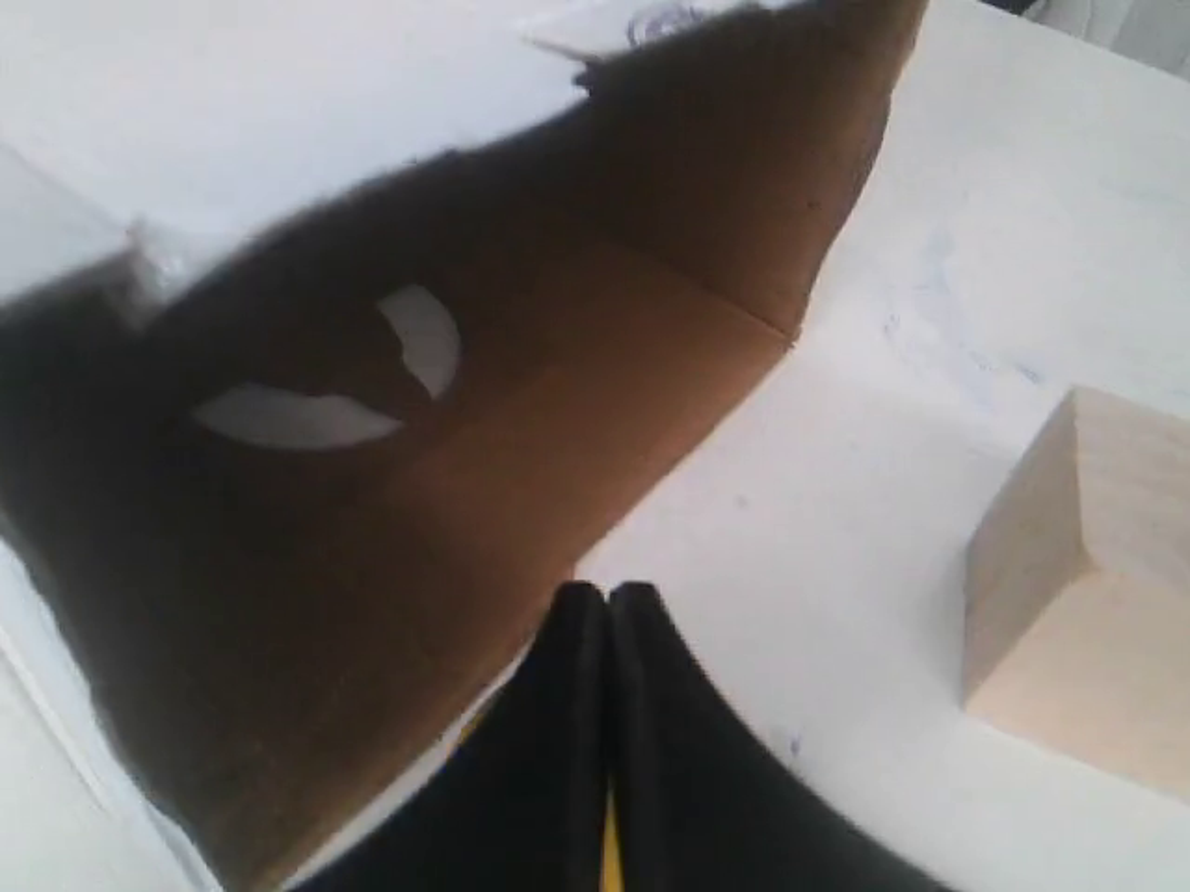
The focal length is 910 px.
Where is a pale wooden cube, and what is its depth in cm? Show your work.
Location: (1075, 660)
Edge pixels: (1077, 391), (1077, 757)
Apparent size = 757 − 391 = 366 px
True size ≈ 8.4 cm
Depth = focal length × true size ÷ apparent size = 910 × 8.4 ÷ 366 = 20.9 cm
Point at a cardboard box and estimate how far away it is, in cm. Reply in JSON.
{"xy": [283, 617], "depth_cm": 20.2}
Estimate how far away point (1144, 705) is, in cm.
19.5
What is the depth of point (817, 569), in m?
0.244
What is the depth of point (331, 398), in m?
0.255
